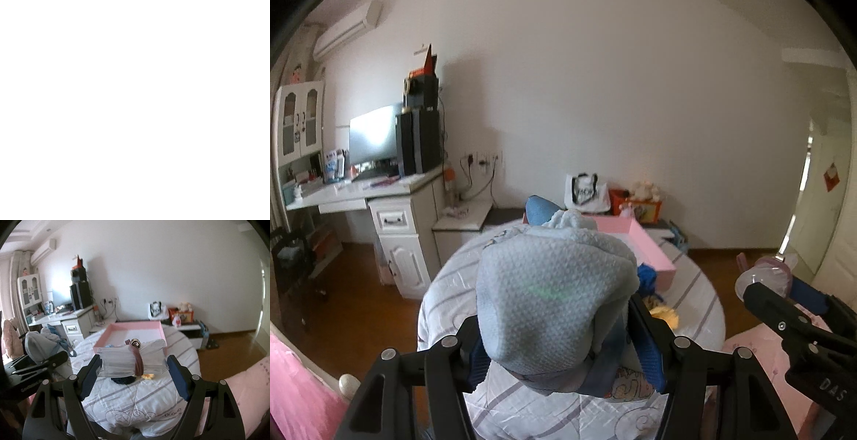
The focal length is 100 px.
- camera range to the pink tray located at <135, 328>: 60 centimeters
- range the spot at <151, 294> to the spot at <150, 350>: 149 centimeters
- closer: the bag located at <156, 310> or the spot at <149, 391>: The spot at <149, 391>
